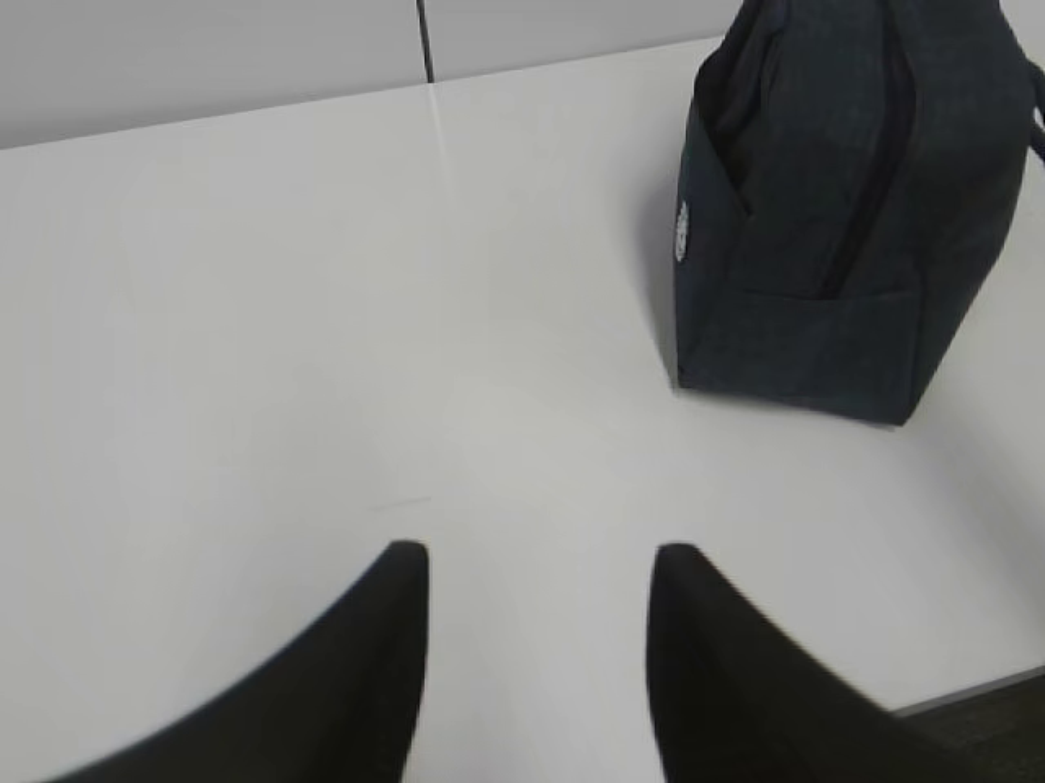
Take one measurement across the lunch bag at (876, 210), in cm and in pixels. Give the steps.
True span ≈ 16.8 cm
Edge pixels: (677, 206), (1013, 214)
Span in pixels = √((1013 - 677)² + (214 - 206)²) = 336 px
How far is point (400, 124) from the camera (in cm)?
68.3
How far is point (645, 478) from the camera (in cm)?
43.8
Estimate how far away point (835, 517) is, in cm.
41.7
